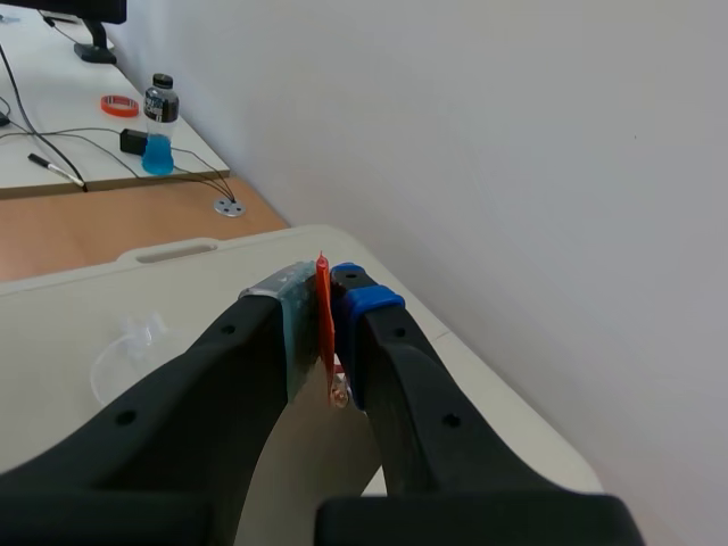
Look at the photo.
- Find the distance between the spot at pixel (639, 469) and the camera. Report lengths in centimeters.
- roughly 63.4 cm
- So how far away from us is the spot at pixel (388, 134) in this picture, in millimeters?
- roughly 796 mm
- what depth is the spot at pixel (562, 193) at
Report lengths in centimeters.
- roughly 61.4 cm
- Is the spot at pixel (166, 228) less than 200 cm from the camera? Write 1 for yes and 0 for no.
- 1
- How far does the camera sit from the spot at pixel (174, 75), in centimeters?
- roughly 127.0 cm
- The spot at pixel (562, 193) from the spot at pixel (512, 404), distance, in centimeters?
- roughly 29.4 cm
